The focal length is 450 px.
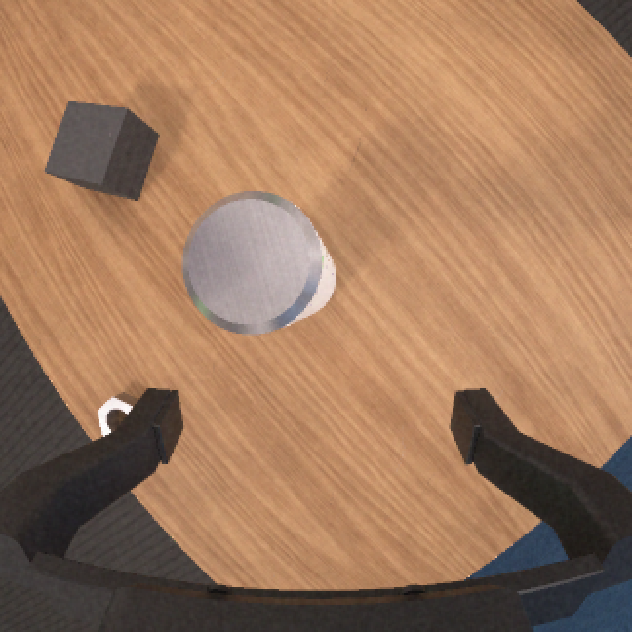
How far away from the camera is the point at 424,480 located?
28.8cm

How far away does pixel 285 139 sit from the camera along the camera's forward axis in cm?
28.6

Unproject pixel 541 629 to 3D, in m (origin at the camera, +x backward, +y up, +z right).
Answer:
(-0.414, -0.400, 0.278)

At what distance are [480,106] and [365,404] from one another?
8.70 inches

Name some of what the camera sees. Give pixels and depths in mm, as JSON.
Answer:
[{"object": "cube", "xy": [102, 149], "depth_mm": 244}, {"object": "can", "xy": [256, 264], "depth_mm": 155}, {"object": "nut", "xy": [112, 414], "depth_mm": 296}]

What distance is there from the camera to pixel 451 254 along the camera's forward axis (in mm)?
280

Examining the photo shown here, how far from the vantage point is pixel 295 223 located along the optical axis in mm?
154

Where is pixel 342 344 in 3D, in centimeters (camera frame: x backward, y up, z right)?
(-28.8, -1.8, 1.7)

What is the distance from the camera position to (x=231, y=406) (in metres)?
0.296

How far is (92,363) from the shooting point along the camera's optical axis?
11.99 inches

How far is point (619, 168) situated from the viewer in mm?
266

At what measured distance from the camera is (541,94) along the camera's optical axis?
268 mm
